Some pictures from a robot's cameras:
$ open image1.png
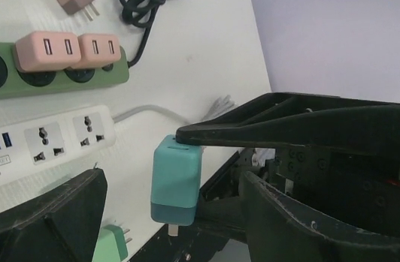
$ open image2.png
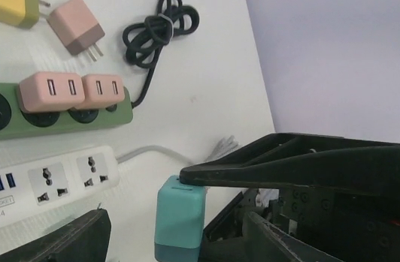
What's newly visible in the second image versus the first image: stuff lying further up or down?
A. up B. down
A

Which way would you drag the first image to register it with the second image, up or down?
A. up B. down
B

